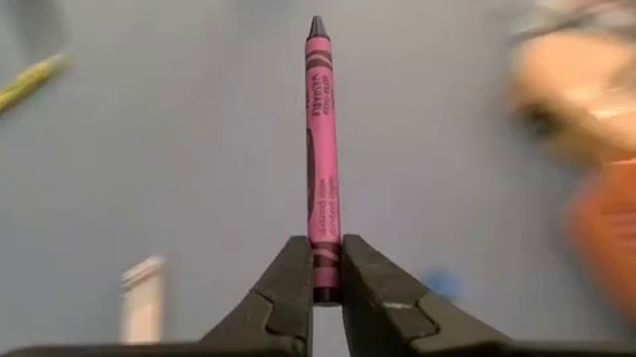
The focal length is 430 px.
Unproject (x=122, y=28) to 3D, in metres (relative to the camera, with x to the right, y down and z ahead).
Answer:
(-0.152, -0.116, 0.319)

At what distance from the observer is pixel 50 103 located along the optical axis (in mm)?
252

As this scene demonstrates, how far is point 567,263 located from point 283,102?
201 millimetres

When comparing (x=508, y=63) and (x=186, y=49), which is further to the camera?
(x=508, y=63)

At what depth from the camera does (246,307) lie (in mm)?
69

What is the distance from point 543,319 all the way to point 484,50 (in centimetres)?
26.3

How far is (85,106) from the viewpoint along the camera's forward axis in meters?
0.257

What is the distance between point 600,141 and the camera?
293 millimetres

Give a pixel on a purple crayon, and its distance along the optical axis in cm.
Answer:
(319, 141), 11.3 cm

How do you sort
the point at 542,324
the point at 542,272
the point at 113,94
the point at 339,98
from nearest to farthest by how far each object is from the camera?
1. the point at 542,324
2. the point at 542,272
3. the point at 113,94
4. the point at 339,98

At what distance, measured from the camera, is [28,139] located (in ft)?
0.756

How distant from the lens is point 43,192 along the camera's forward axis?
0.690 ft

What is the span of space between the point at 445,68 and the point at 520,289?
7.97 inches

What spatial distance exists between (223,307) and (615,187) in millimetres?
205

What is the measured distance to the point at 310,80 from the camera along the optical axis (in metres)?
0.124

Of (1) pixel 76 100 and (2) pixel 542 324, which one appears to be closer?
(2) pixel 542 324

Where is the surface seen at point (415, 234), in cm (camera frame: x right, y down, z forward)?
(5.4, 3.2, 24.4)

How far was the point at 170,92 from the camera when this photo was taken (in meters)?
0.282
